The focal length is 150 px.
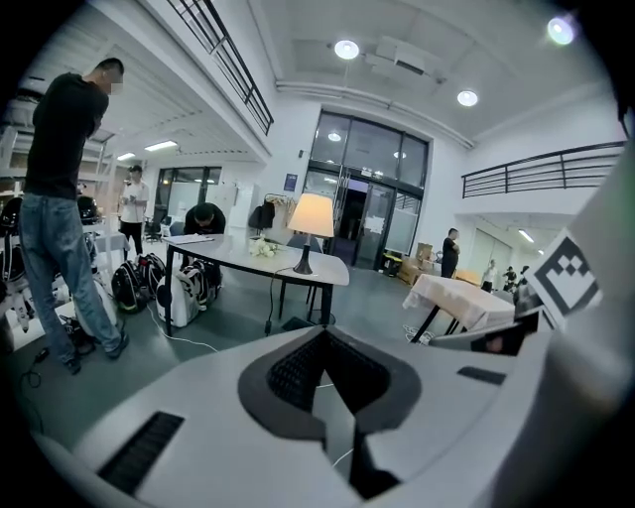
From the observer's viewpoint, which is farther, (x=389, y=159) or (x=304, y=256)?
(x=389, y=159)

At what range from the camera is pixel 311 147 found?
3443 mm

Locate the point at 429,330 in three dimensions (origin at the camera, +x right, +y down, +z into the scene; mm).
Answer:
(1392, 977, 1556)

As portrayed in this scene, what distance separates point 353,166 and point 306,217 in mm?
3969

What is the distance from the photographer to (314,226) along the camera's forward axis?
63.1 cm

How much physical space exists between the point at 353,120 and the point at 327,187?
2330 millimetres

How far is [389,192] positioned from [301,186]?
2.451 meters

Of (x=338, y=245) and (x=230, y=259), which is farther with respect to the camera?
(x=338, y=245)

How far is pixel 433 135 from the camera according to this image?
3.221m

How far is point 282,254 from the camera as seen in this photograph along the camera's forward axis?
980 mm

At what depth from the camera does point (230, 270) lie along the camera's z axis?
2229mm

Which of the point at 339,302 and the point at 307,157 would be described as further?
the point at 307,157

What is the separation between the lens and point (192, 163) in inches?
135.93

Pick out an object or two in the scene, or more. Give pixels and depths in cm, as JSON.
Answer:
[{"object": "lamp", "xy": [311, 217], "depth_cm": 63.1}]

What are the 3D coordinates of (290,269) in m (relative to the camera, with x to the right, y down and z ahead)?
(-0.145, 0.072, 0.722)

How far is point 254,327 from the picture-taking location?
3.898 ft

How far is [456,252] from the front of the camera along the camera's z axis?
2.501m

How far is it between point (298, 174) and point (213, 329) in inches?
145.38
